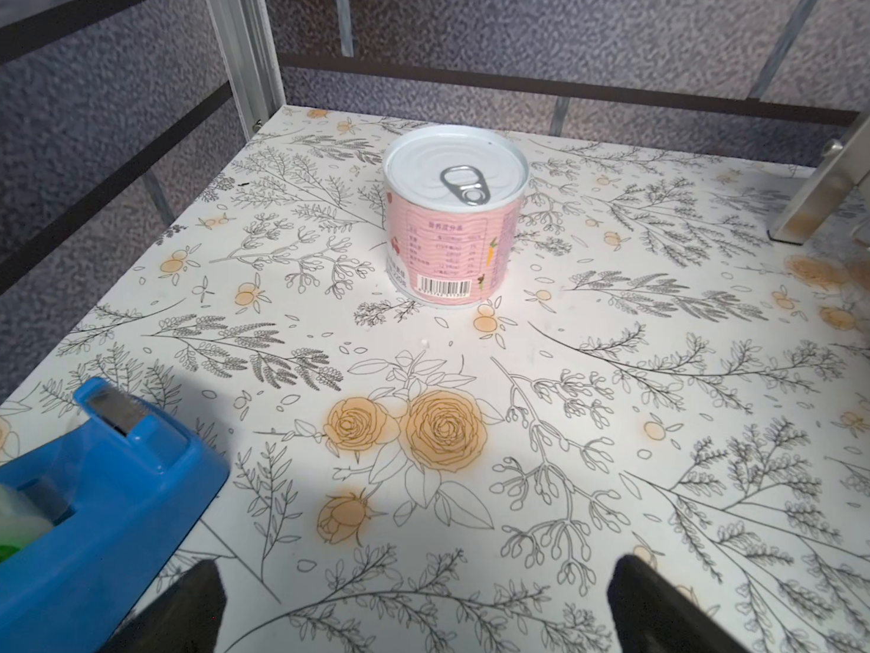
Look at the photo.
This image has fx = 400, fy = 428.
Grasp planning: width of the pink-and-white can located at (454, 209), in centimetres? 6.6
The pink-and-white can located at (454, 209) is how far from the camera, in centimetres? 18.0
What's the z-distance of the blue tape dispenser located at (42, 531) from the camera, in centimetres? 12.0
